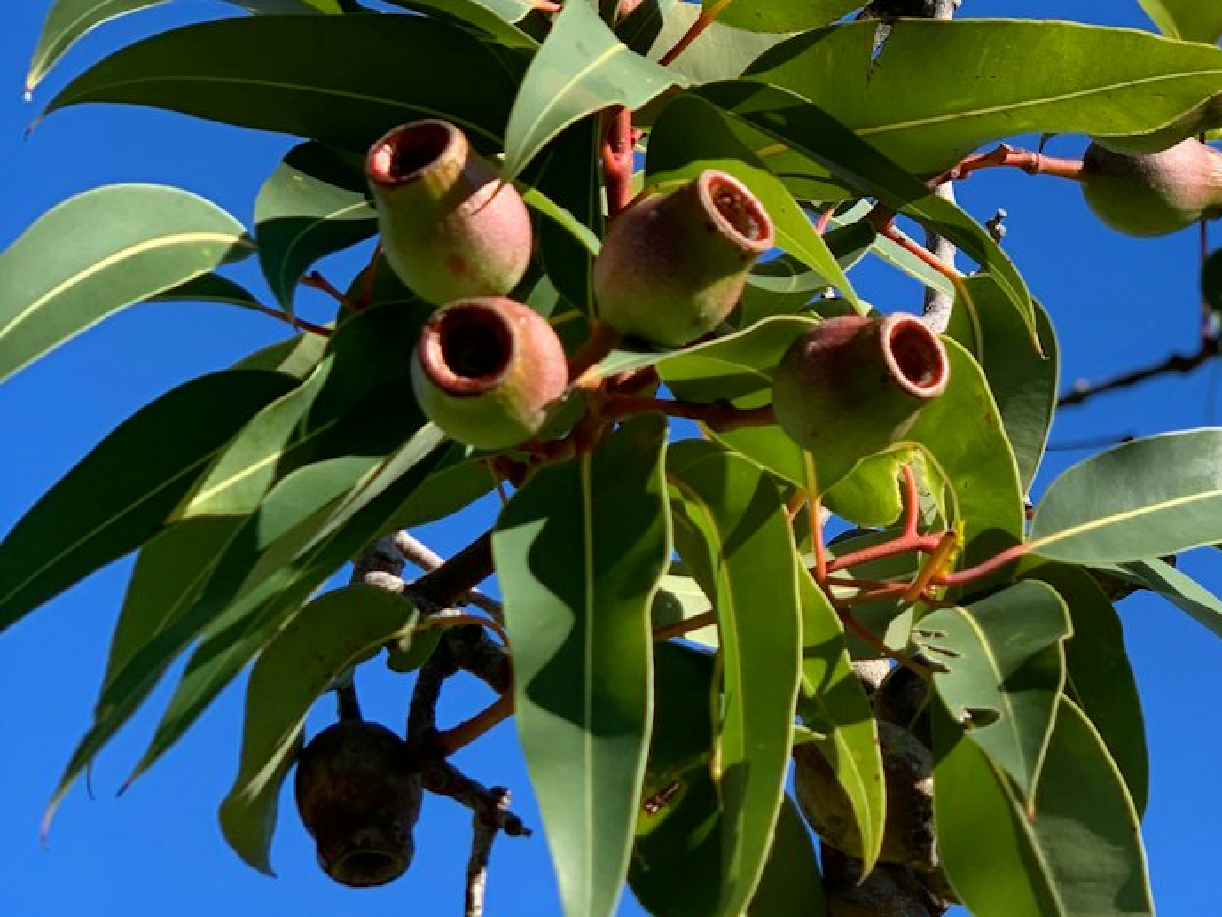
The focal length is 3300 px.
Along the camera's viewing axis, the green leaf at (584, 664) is 53.1cm out.
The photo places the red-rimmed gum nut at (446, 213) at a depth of 52.9cm.
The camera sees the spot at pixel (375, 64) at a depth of 58.3cm.
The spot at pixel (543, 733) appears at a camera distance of 51.8cm.
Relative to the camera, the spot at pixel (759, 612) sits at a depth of 56.0cm.
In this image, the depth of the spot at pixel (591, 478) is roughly 55.2cm.
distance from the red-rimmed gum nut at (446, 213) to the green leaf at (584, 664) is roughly 7.6cm
